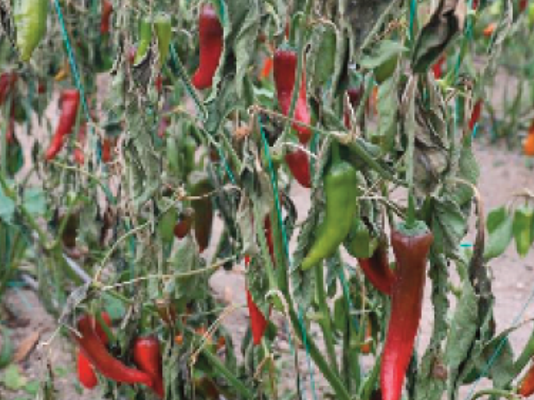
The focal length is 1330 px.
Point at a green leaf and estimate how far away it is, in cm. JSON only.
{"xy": [4, 205], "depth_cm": 167.2}
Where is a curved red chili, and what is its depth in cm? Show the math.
Pixel: (288, 91)
Edge pixels: (279, 49), (306, 143)
Apparent size = √((306 - 279)² + (143 - 49)²) = 98 px
True size ≈ 8.7 cm
Distance from the camera = focal length × true size / apparent size = 1330 × 8.7 / 98 = 118.1 cm
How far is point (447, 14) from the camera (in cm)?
86.8
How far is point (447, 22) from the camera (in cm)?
87.0
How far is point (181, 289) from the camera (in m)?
1.40
